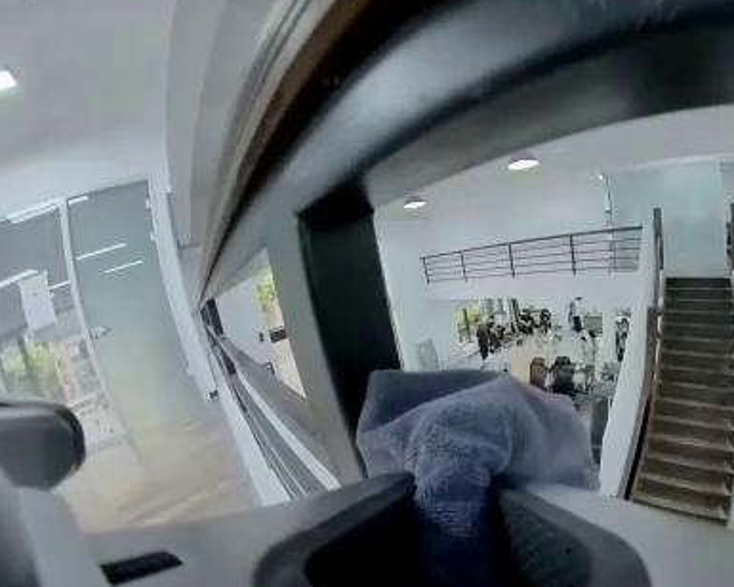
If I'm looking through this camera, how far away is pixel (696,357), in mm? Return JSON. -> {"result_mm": 2380}
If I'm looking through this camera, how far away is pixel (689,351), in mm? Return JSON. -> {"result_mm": 2524}
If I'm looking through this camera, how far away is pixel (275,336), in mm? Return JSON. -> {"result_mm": 7607}
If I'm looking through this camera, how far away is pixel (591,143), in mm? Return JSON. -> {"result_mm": 4443}
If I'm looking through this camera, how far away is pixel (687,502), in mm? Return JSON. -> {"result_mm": 1450}
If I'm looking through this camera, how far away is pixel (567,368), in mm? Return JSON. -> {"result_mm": 5193}
